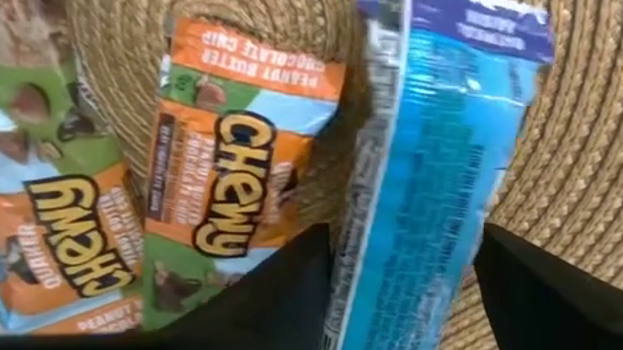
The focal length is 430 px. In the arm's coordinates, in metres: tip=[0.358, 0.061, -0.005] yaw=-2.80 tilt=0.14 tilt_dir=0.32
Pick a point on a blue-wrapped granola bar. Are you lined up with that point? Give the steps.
Blue-wrapped granola bar: at (423, 178)
Where the gripper would land: (402, 239)
Gap right in the image ≈ 0.004 m
Gap up in the image ≈ 0.025 m
Image right, in the arm's axes = (cos(yaw), sin(yaw)) = (cos(-2.80), sin(-2.80)) = (-0.942, -0.335)
Image up, in the arm's axes = (-sin(yaw), cos(yaw)) = (0.335, -0.942)
Move = gap right × image right + gap up × image up = 0.004 × (-0.942, -0.335) + 0.025 × (0.335, -0.942) = (0.005, -0.025) m
Goal = tip + move = (0.358, 0.061) + (0.005, -0.025) = (0.363, 0.036) m
Length of the move = √(0.005² + (-0.025)²) = 0.025 m
Lined up (within 0.02 m)? 0.025 ≥ 0.02, so no
